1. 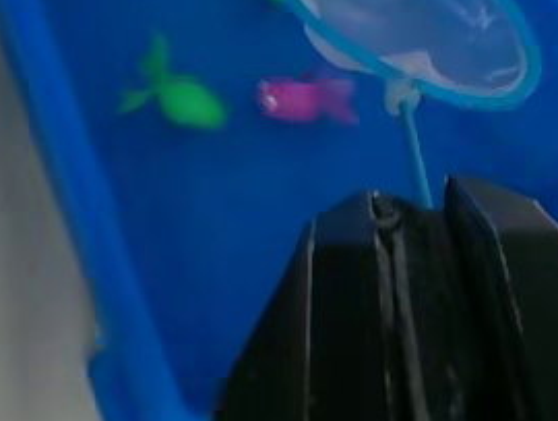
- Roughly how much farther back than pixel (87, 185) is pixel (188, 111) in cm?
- 6.3 cm
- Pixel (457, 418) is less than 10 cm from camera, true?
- yes
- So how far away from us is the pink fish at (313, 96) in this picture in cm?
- 27.5 cm
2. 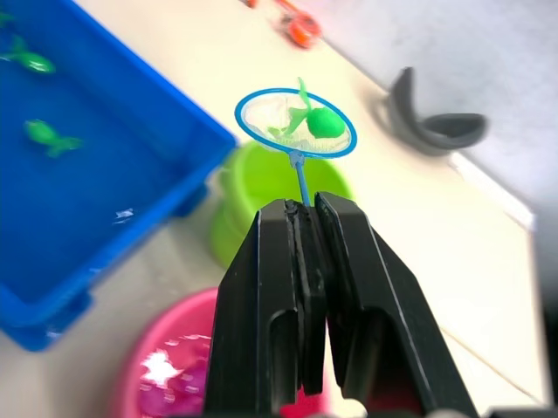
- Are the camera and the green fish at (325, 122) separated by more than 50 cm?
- no
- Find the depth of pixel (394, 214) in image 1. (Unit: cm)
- 7.9 cm
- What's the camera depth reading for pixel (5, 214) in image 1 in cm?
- 24.4 cm
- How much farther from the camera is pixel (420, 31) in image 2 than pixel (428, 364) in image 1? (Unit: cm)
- 49.4 cm
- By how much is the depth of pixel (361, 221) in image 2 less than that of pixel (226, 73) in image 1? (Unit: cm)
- 20.2 cm
